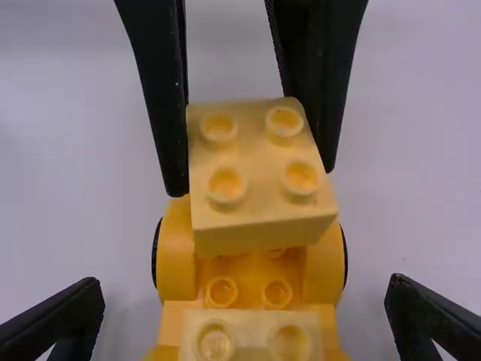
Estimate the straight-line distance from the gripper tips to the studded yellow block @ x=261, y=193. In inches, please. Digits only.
1.7
